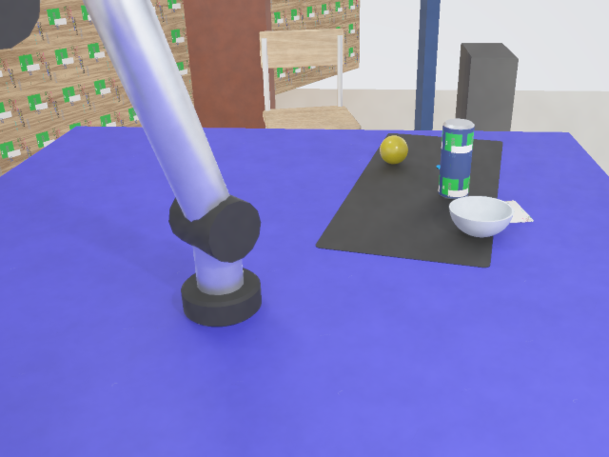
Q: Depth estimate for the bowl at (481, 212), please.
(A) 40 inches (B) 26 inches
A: (A) 40 inches
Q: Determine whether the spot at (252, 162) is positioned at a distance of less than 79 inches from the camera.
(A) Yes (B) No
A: (A) Yes
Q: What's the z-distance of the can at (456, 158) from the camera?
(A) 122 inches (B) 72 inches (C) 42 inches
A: (C) 42 inches
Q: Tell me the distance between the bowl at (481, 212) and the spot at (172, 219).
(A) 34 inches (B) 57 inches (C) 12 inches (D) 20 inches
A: (D) 20 inches
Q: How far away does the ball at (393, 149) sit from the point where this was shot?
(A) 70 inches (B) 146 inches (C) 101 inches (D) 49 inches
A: (D) 49 inches
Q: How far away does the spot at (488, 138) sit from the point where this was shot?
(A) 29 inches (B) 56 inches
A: (B) 56 inches
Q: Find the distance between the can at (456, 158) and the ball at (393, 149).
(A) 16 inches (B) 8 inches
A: (B) 8 inches
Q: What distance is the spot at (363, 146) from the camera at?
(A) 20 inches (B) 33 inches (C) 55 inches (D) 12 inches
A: (C) 55 inches
